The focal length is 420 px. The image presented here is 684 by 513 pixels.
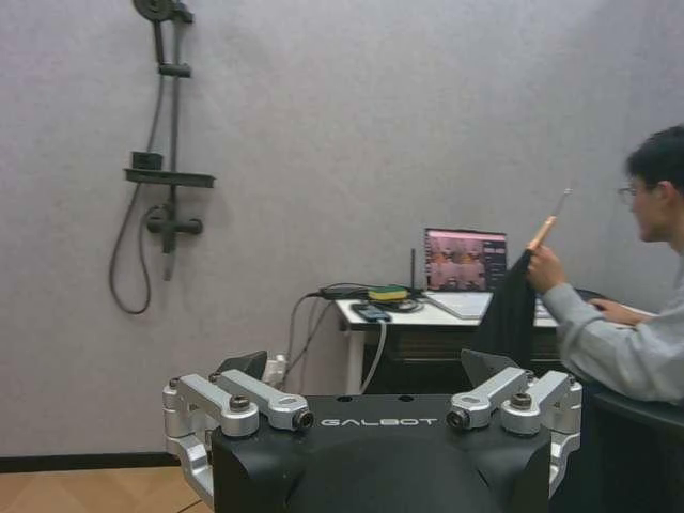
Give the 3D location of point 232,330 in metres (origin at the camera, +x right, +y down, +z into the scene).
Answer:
(-0.421, 0.257, 1.604)

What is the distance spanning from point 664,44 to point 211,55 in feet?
5.583

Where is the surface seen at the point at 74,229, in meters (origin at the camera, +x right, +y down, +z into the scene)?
(-0.936, -0.118, 1.461)

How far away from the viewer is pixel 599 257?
183.7 centimetres

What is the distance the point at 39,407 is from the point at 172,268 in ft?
2.291

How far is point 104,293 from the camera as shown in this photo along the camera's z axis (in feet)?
4.941

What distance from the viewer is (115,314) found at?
1.523 metres

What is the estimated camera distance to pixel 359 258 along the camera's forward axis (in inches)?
65.06

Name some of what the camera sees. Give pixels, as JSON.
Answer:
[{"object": "hanger", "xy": [547, 227]}, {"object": "garment", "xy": [507, 316]}]

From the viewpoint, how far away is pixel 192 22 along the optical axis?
1.441 metres

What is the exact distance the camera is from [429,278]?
4.791 ft

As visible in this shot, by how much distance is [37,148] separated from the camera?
4.622 ft

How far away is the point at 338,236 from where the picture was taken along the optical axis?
5.336 ft

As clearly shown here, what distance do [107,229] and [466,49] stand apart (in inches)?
58.49

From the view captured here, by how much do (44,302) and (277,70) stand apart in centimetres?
116.4
